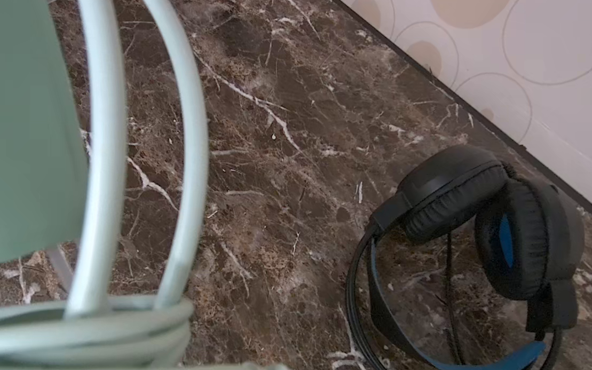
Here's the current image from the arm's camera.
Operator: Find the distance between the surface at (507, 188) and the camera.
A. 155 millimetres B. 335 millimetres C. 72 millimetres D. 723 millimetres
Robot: B.
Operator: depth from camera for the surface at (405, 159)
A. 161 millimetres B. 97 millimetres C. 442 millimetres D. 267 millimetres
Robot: C.
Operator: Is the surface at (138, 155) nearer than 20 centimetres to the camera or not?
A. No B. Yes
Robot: A.
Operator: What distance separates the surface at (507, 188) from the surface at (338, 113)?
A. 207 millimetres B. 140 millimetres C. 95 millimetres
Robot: A.
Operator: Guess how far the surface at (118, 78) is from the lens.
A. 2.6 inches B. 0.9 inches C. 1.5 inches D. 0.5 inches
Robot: A.
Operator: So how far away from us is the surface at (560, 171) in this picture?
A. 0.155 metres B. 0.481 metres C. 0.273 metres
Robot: B.
